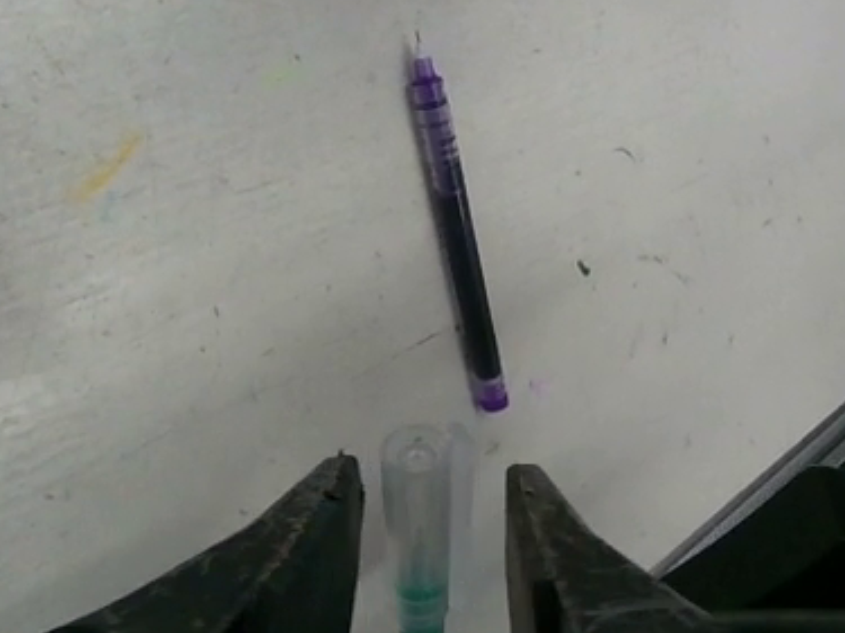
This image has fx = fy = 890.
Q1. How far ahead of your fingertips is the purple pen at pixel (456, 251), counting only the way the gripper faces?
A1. roughly 0.124 m

